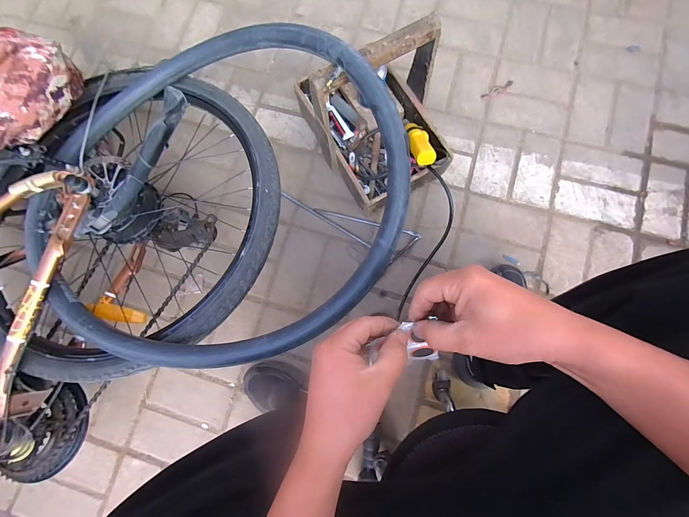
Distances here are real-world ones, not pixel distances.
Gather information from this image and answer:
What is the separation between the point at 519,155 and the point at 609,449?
65.2 cm

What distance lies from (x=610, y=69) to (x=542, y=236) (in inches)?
18.52

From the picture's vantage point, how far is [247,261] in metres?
0.495

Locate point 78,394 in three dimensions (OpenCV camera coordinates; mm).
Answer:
(-505, 257, 550)

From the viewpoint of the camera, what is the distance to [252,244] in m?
0.503

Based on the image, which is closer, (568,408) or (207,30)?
(568,408)

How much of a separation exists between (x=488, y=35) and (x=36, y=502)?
62.22 inches

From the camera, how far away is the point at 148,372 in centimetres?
68.0

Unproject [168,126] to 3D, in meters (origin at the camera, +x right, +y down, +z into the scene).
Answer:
(-0.318, -0.237, 0.522)

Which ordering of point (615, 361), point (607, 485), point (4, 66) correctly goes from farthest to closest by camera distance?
point (4, 66), point (607, 485), point (615, 361)

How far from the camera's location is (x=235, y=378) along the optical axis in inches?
26.29

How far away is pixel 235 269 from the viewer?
0.497 metres

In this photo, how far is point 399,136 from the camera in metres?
0.423

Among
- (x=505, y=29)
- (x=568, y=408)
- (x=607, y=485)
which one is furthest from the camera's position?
(x=505, y=29)

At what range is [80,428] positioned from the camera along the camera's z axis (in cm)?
53.0

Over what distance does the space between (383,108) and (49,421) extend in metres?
0.792

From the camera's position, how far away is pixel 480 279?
0.227 metres

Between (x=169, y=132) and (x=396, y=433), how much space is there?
0.743 metres

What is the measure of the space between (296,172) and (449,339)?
62.2 centimetres

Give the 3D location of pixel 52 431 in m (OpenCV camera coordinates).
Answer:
(-0.523, 0.309, 0.519)

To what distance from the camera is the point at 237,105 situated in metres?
0.584

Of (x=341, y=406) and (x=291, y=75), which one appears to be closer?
(x=341, y=406)

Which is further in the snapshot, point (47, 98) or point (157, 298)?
point (157, 298)
